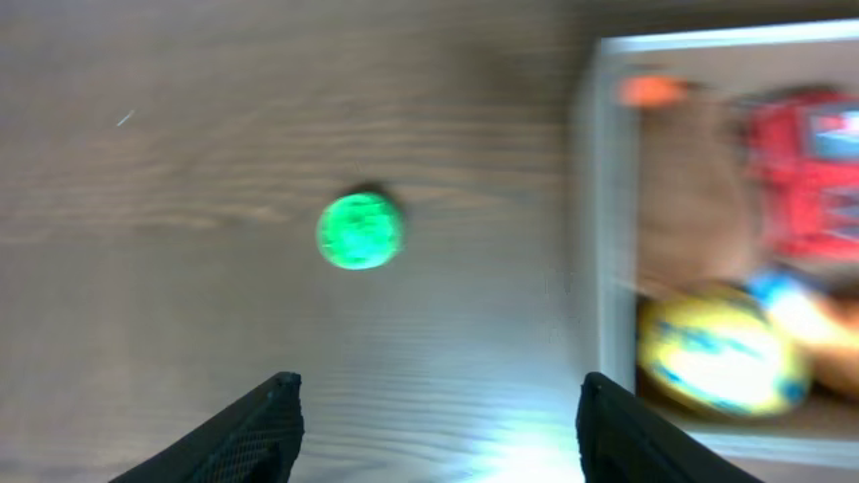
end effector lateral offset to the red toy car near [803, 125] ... 19.9 cm to the right.
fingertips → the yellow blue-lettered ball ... 17.5 cm.
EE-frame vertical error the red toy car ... 2.7 cm up.
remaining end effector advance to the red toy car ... 16.5 cm.
